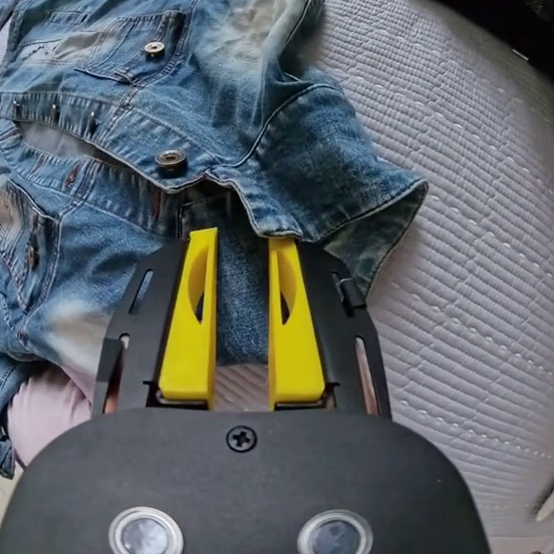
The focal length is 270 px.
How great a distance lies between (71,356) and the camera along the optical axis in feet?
0.588

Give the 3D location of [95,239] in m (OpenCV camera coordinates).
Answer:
(-0.135, -0.024, 0.169)

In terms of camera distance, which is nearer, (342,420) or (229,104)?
(342,420)

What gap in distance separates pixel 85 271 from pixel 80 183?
7.7 centimetres

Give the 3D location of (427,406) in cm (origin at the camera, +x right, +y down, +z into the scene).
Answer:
(11.0, 9.7, 17.0)

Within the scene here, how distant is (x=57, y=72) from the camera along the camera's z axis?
183mm

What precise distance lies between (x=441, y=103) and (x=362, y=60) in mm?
74

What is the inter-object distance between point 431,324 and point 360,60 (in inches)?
8.40

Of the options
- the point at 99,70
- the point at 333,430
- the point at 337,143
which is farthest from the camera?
the point at 99,70

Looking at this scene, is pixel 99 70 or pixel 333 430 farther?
pixel 99 70

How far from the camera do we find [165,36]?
182 millimetres

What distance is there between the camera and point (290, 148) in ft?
0.479

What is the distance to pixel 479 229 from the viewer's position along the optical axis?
0.538ft

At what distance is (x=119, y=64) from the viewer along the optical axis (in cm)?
18.6

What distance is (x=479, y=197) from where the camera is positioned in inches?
6.38

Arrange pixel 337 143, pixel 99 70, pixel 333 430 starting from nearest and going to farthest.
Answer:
pixel 333 430
pixel 337 143
pixel 99 70

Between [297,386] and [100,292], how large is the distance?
0.174 metres

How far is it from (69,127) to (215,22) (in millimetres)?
189

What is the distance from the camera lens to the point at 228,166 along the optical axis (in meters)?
0.161

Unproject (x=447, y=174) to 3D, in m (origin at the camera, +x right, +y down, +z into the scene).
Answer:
(0.127, -0.068, 0.165)

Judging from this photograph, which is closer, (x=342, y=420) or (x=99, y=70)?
(x=342, y=420)

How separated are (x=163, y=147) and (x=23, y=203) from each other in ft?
0.600

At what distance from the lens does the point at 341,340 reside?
77mm
